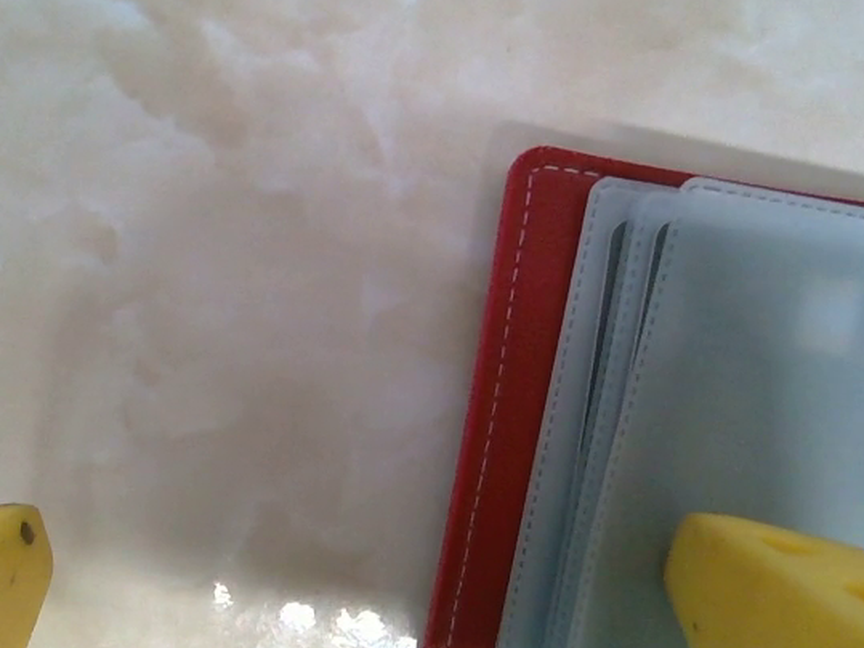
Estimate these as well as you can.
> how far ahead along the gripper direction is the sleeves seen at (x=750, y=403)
About 9 mm
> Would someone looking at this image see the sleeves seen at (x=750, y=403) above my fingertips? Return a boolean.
True
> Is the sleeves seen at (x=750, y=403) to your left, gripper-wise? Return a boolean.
False
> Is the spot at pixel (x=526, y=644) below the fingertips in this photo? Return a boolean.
True
